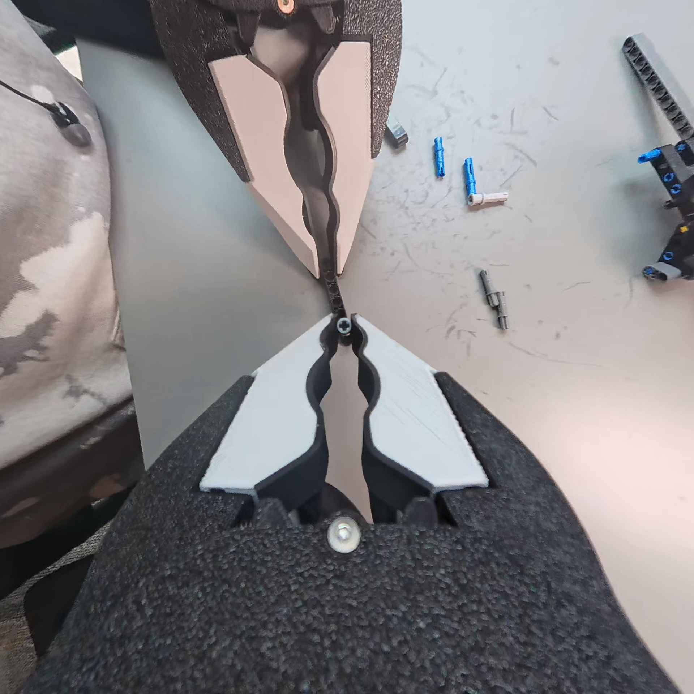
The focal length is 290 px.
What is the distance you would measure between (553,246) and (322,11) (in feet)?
0.562

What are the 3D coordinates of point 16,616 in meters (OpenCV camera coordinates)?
(-0.998, 0.813, 0.880)

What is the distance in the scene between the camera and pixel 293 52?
0.422 feet

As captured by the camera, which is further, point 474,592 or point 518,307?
point 518,307

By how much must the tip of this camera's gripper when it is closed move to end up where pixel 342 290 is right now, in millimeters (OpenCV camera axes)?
(-3, -22, 35)

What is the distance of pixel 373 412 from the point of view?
8.1 cm

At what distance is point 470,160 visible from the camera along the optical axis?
18.5 cm

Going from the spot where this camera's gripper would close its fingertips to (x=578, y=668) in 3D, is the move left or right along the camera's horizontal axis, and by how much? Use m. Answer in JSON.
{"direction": "right", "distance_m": 0.030}

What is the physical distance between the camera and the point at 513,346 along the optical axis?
18.2cm

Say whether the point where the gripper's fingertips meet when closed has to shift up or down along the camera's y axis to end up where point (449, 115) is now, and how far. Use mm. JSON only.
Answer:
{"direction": "up", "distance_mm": 139}

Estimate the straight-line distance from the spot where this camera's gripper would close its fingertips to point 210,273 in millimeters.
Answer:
103

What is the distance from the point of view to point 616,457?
176mm

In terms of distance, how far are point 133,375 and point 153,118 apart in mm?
174

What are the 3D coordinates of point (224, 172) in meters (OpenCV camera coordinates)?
(-0.082, -0.116, 0.194)

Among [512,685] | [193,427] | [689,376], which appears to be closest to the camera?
[512,685]

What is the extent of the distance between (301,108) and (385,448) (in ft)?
0.542

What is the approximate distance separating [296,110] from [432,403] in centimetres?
21.5

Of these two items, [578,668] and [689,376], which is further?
[689,376]

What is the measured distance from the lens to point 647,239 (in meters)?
0.183

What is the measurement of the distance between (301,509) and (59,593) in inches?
10.48

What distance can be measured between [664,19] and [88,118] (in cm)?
37.8

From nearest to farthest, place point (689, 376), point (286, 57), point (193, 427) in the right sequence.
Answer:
point (193, 427)
point (286, 57)
point (689, 376)

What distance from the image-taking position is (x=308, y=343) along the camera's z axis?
11.1 centimetres

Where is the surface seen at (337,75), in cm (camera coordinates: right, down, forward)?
(-0.4, -11.3, 12.1)

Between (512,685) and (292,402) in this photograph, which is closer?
(512,685)

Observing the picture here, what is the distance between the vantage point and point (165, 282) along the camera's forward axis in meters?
0.191

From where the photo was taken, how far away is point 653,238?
0.183 metres
